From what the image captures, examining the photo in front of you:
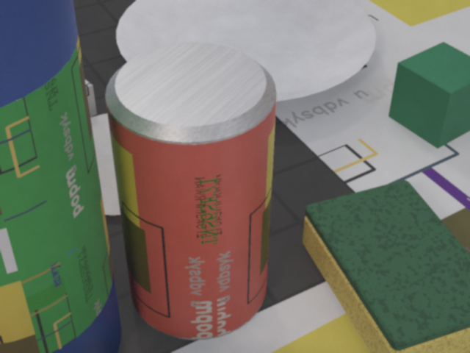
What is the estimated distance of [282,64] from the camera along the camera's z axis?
0.513 meters

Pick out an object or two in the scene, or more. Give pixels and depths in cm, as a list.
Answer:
- plate (264, 32): 54.6 cm
- block (433, 94): 43.5 cm

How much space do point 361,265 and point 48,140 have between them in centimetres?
16.7

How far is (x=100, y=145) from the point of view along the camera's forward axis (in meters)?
0.443

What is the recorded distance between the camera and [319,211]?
1.206 feet

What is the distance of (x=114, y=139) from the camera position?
0.283 meters

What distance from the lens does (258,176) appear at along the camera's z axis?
0.290m

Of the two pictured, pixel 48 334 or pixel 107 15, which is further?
pixel 107 15

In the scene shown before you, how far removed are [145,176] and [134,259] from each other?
5.6 cm

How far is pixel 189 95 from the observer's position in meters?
0.277

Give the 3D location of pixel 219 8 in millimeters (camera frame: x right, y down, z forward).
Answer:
(-12, -128, 567)

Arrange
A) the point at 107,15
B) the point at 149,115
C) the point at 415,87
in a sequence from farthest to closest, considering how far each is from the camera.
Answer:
the point at 107,15 > the point at 415,87 > the point at 149,115

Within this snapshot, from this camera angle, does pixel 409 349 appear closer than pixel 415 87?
Yes

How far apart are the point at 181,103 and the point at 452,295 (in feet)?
0.495

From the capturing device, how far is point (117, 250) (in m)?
0.384

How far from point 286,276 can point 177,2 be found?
0.270 m

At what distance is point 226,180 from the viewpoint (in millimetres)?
278

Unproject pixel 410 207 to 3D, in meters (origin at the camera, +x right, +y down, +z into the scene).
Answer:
(0.088, 0.016, 0.370)
